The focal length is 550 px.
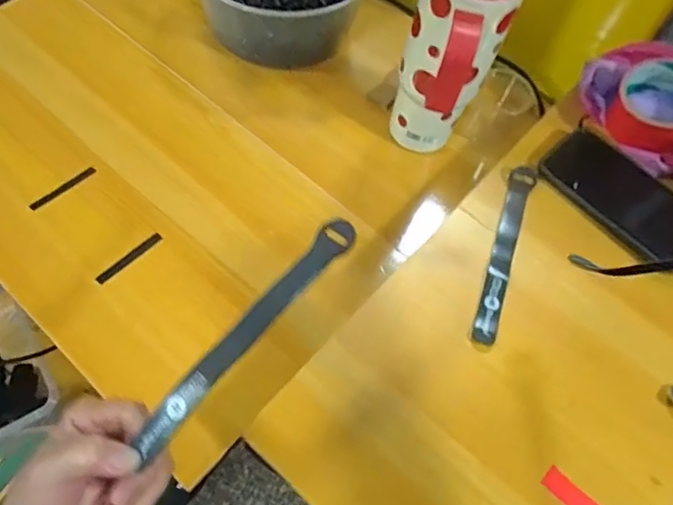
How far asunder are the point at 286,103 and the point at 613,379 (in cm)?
45.2

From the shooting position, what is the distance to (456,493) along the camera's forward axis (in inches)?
16.65

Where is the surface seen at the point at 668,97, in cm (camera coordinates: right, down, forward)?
(35.7, -16.7, 62.0)

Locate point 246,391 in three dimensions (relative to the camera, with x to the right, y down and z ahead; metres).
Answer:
(-0.079, 0.122, 0.480)

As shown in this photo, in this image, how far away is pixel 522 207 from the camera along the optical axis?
565 mm

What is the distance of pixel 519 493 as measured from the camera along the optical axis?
0.430 metres

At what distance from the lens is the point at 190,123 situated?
61.2 cm

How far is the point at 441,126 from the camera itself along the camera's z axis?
61.1 cm

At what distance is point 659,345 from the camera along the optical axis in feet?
1.658

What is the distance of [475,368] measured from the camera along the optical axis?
0.473m

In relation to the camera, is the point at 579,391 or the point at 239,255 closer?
the point at 579,391

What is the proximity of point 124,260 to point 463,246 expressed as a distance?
0.330 meters

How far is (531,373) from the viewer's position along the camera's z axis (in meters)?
0.475

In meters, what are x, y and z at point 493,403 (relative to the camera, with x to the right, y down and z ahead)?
(0.128, 0.124, 0.460)

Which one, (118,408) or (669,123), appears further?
(669,123)

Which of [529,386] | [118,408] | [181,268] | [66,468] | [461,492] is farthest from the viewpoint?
[181,268]

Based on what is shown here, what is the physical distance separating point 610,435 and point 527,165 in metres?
0.271

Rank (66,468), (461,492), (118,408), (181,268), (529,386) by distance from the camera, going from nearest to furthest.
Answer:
(66,468)
(118,408)
(461,492)
(529,386)
(181,268)

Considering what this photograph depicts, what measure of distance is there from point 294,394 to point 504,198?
29.3cm

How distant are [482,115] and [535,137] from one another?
80 mm

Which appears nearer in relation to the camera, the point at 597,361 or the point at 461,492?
the point at 461,492

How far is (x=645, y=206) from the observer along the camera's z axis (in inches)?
31.46

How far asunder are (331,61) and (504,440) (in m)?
0.497
